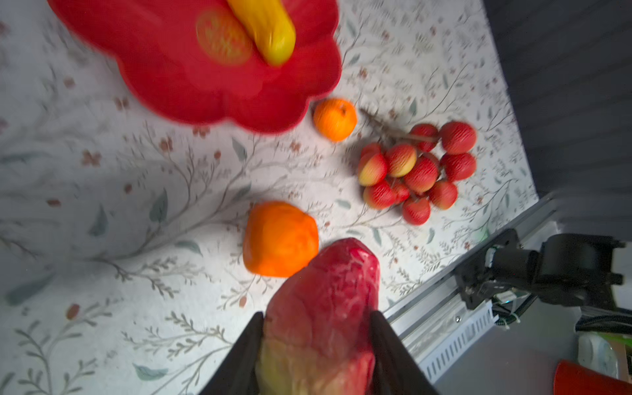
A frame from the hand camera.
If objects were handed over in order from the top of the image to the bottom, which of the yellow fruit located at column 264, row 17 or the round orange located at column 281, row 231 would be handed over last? the round orange
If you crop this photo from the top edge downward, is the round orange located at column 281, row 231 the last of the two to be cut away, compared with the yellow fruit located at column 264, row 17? yes
